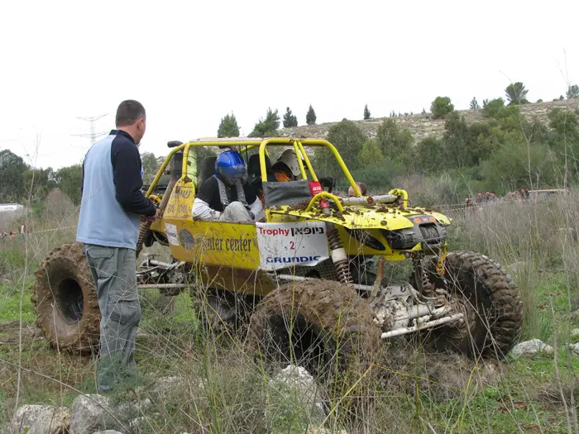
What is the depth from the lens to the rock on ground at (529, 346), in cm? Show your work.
Edges: (511, 352), (553, 348)
True span parallel to the image plane ~ 37.8 cm
Span in the image = sqrt((553 - 511)**2 + (352 - 348)**2) = 42 px
Focal length ~ 640 px
Distance from the camera = focal length * true span / span in the image = 640 * 37.8 / 42 = 576.0 cm
